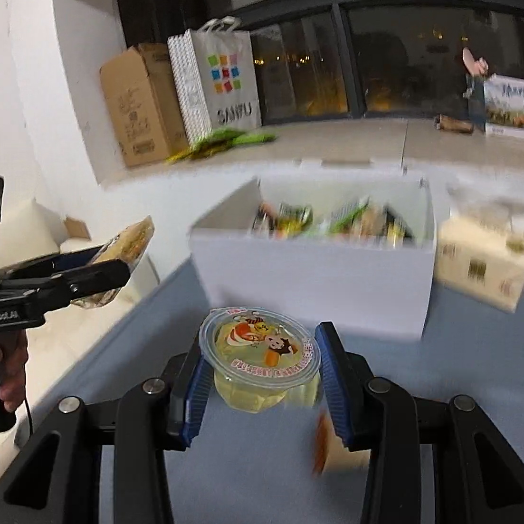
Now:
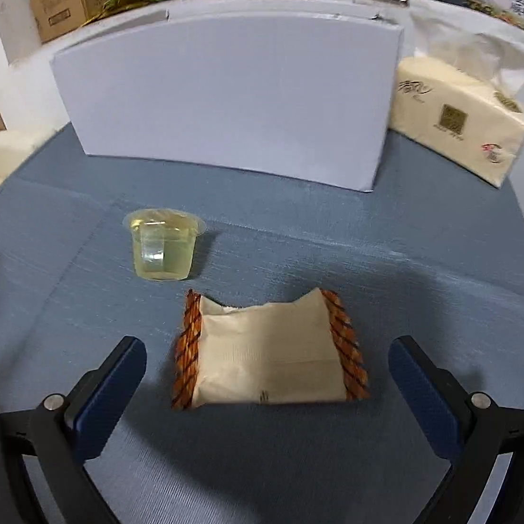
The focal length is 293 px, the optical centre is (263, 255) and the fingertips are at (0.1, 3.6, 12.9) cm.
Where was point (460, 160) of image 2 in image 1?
[484, 298]
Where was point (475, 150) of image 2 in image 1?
[494, 290]
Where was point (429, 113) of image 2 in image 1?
[461, 267]
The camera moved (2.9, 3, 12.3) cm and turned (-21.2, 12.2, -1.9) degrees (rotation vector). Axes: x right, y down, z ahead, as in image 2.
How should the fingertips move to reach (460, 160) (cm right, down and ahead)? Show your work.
Match in image 1: (484, 298)
Lens distortion: too large to triangulate
Depth by eye ≈ 21.3 cm
Right of the camera ≈ 18.0 cm
Down from the camera ≈ -8.7 cm
From the fingertips = (right, down, depth) - fingertips = (18.0, -8.7, 21.3) - (0.1, 3.6, 12.9) = (17.9, -12.3, 8.4) cm
Would closing now pinch that exact spot? no
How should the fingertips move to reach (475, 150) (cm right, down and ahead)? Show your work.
Match in image 1: (494, 290)
Lens distortion: too large to triangulate
Depth by eye ≈ 19.5 cm
Right of the camera ≈ 18.6 cm
Down from the camera ≈ -9.2 cm
From the fingertips = (right, down, depth) - fingertips = (18.6, -9.2, 19.5) - (0.1, 3.6, 12.9) = (18.5, -12.8, 6.6) cm
Would closing now pinch that exact spot? no
